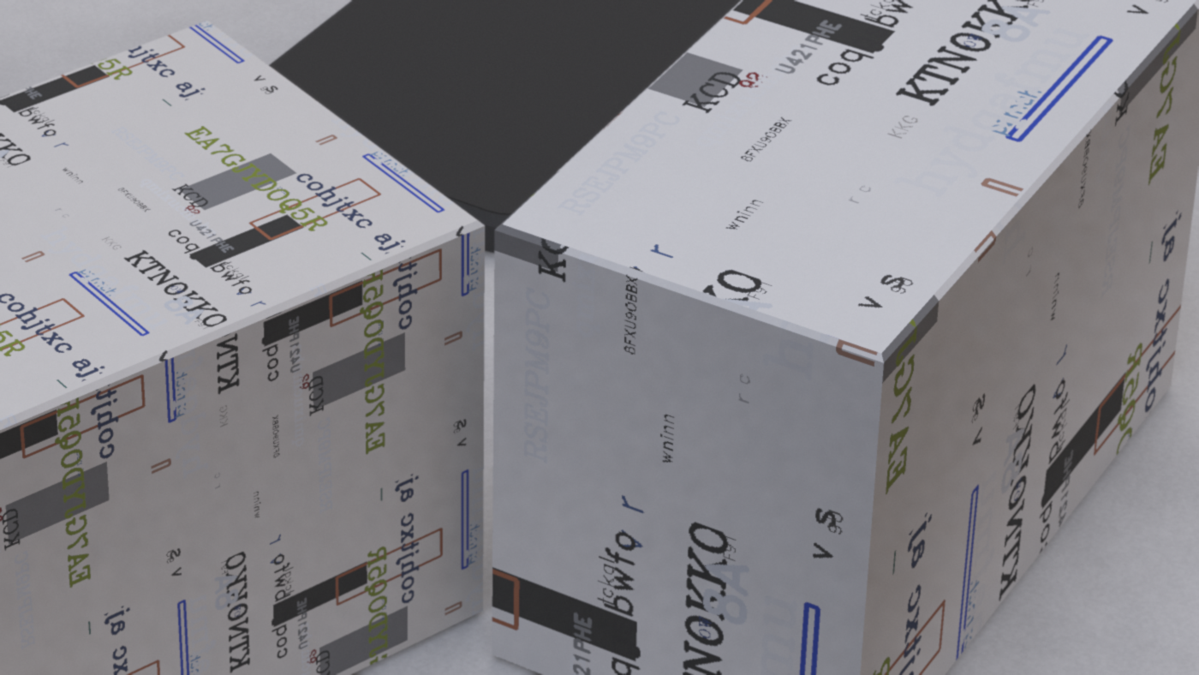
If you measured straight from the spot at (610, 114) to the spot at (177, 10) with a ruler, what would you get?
They're about 3.7 inches apart.

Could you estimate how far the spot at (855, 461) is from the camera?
Close to 21.9 inches.

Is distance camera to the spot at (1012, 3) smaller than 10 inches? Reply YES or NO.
NO

